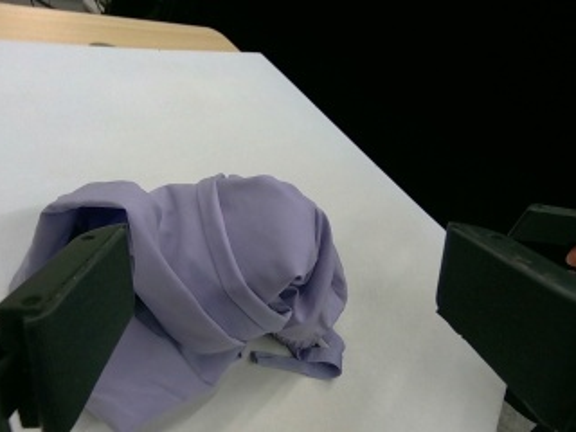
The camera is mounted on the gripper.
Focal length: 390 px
How much more depth does the cloth @ (234, 261) have than the spot at (110, 297)? Roughly is fine.
About 93mm
Which one is farther, camera-wise: the spot at (249, 281) or the spot at (303, 139)?
The spot at (303, 139)
what is distance of the spot at (188, 206) to the camera
Roughly is fine.
About 200mm
Tell me the distance from the camera to the spot at (341, 371). Roughly is fine.
About 268mm
Report the depth value at the spot at (101, 287). Roughly is fine.
About 77mm
What's the depth of the spot at (432, 366) in this frame? Roughly is fine.
About 340mm
What is the distance between the spot at (188, 206) and the cloth @ (234, 261), measured point to point? Roughly is fine.
About 46mm
